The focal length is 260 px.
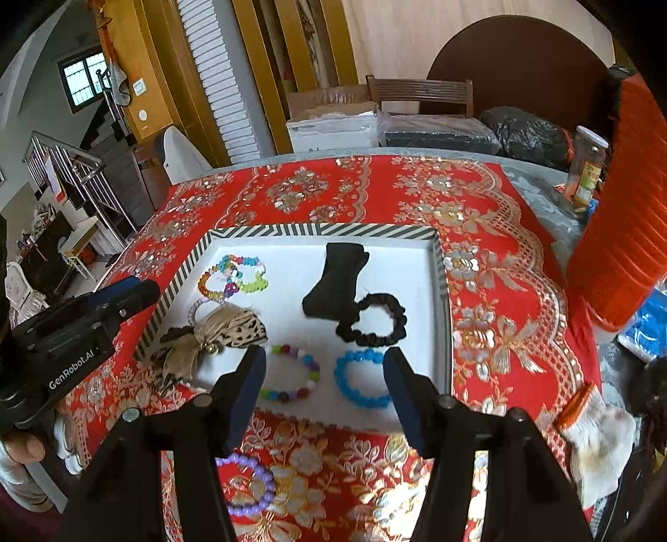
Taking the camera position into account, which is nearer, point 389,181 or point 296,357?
point 296,357

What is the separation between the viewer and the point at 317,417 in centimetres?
20.1

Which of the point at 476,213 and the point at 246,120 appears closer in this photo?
the point at 476,213

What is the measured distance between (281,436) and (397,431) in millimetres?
101

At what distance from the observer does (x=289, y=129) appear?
0.631 meters

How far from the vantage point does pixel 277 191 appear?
1.575ft

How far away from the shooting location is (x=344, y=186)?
0.443 m

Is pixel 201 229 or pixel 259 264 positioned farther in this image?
pixel 201 229

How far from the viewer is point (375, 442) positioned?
0.588ft

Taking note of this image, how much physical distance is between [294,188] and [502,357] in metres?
0.446

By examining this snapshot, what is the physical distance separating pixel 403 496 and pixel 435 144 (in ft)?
2.281

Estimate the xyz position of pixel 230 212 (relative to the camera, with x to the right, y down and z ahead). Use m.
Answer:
(-0.179, -0.143, 0.466)

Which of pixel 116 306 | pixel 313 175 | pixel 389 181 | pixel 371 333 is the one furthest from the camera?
pixel 313 175

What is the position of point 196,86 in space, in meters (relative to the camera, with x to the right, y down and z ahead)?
(-0.585, -0.932, 0.815)

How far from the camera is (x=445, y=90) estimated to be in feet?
2.035

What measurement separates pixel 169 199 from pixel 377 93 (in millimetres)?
768

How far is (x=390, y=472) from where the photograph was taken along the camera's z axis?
159 mm

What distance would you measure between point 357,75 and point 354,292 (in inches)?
37.63

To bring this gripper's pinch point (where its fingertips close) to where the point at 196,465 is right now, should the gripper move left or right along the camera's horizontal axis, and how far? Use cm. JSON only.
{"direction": "left", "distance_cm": 3.4}

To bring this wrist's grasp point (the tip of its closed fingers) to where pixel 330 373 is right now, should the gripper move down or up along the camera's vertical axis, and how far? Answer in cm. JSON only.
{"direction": "down", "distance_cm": 4.5}

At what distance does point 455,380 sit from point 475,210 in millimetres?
278

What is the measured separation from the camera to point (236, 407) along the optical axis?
7.8 centimetres

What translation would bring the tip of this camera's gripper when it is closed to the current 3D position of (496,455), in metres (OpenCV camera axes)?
(0.055, 0.018, -0.076)

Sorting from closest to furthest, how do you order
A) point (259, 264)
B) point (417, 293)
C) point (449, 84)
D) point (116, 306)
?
1. point (116, 306)
2. point (417, 293)
3. point (259, 264)
4. point (449, 84)

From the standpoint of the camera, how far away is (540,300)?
221 mm

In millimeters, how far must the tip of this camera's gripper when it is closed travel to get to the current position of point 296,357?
121

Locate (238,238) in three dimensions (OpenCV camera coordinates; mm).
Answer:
(-125, -69, 364)
